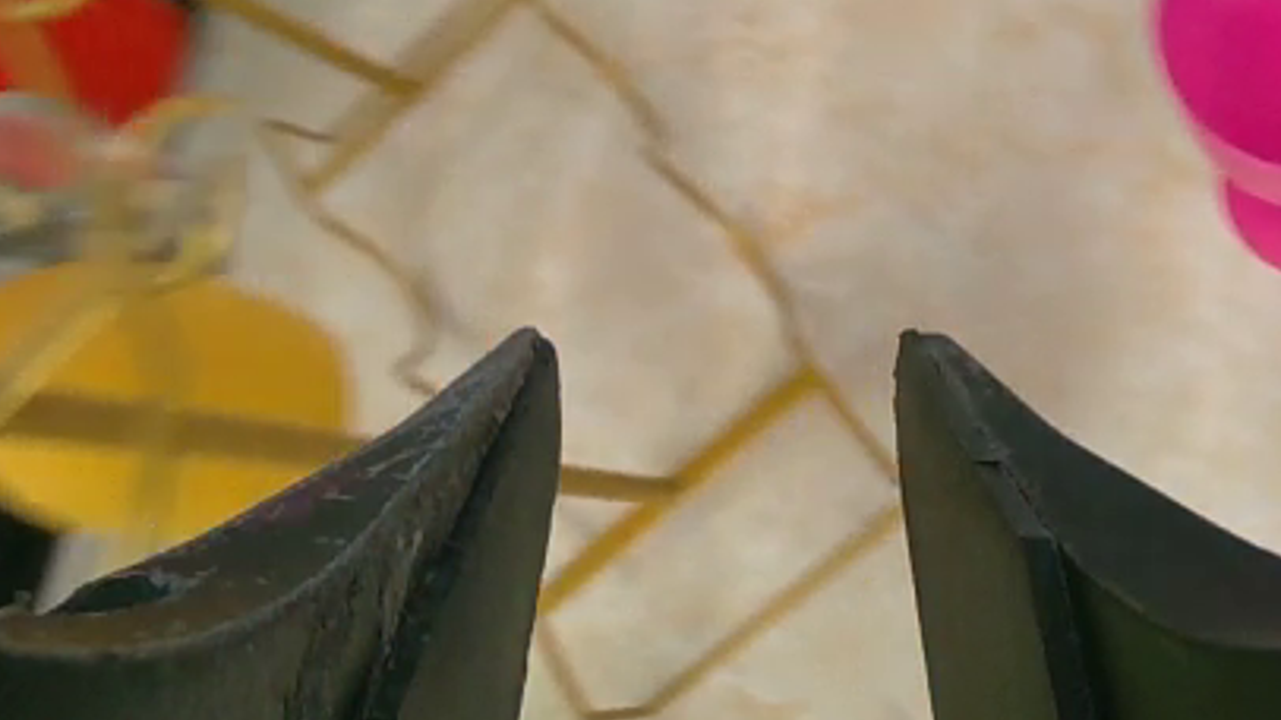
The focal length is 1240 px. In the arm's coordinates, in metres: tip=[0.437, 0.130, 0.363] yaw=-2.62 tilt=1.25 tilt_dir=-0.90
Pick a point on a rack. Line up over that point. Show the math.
Rack: at (752, 424)
Where the gripper would land: (1122, 538)
Error right in the picture ≈ -0.145 m
Error up in the picture ≈ 0.050 m
Picture right, in the arm's axes = (cos(yaw), sin(yaw)) = (cos(-2.62), sin(-2.62)) = (-0.867, -0.498)
Picture up, in the arm's axes = (-sin(yaw), cos(yaw)) = (0.498, -0.867)
Move = error right × picture right + error up × picture up = -0.145 × (-0.867, -0.498) + 0.050 × (0.498, -0.867) = (0.151, 0.029) m
Goal = tip + move = (0.437, 0.130) + (0.151, 0.029) = (0.588, 0.159) m
Distance to move = √(0.151² + 0.029²) = 0.154 m
Lined up before the move (within 0.02 m)? 0.154 ≥ 0.02, so no
